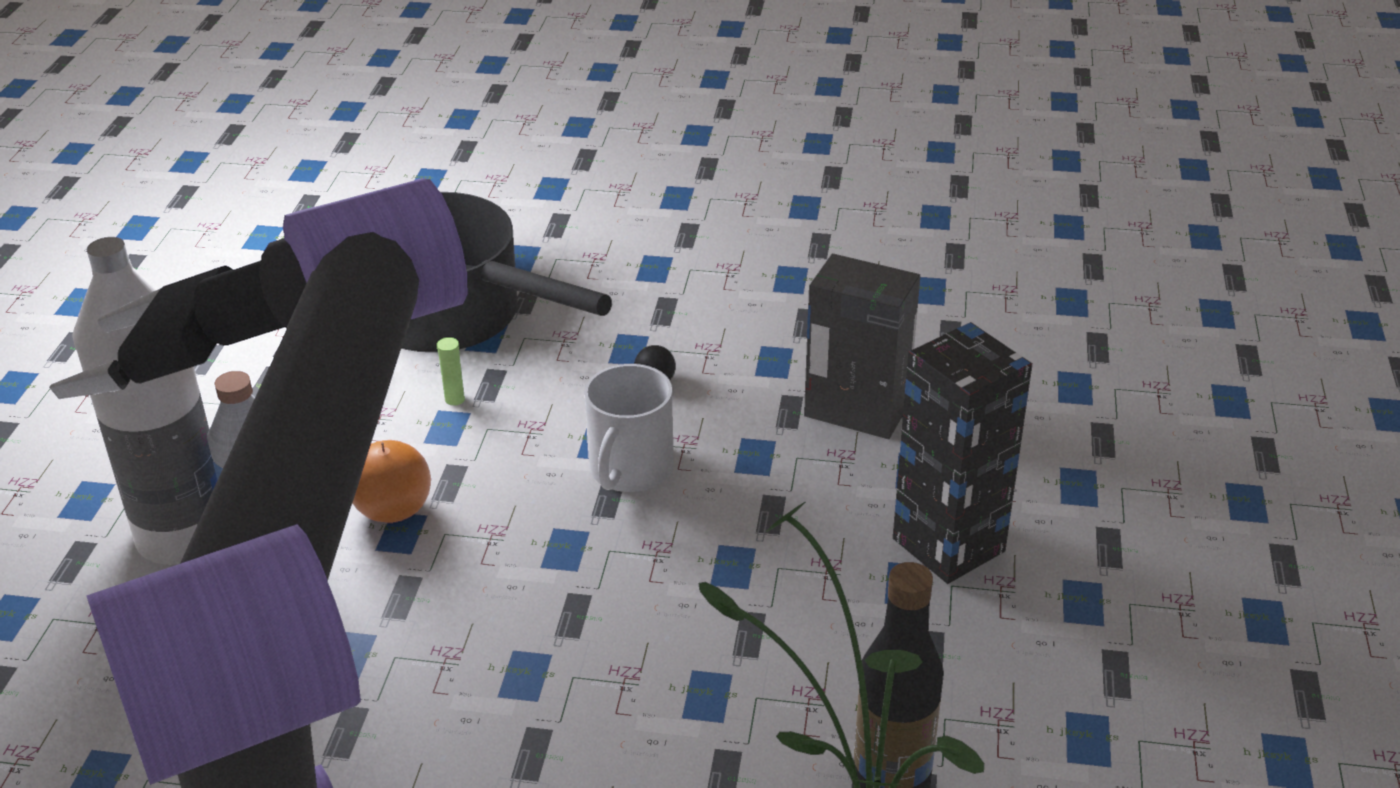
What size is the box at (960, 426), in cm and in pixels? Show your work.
Physical size ≈ 22.8 cm
Edges: (938, 576), (975, 325)
Apparent size = √((975 - 938)² + (576 - 325)²) = 254 px
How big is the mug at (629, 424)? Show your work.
Physical size ≈ 12.1 cm
Edges: (626, 364), (633, 491)
Apparent size = √((633 - 626)² + (491 - 364)²) = 127 px
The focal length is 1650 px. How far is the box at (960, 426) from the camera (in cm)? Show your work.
Depth = focal length × physical size / apparent size = 1650 × 22.8 / 254 = 148.1 cm
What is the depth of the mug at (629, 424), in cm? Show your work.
Depth = focal length × physical size / apparent size = 1650 × 12.1 / 127 = 157.2 cm
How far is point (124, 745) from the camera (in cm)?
131.8
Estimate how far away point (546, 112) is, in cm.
214.0
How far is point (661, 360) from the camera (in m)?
1.653
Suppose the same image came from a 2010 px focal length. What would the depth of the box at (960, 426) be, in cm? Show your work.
Depth = focal length × physical size / apparent size = 2010 × 22.8 / 254 = 180.4 cm
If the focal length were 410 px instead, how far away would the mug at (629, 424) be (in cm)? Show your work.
Depth = focal length × physical size / apparent size = 410 × 12.1 / 127 = 39.1 cm
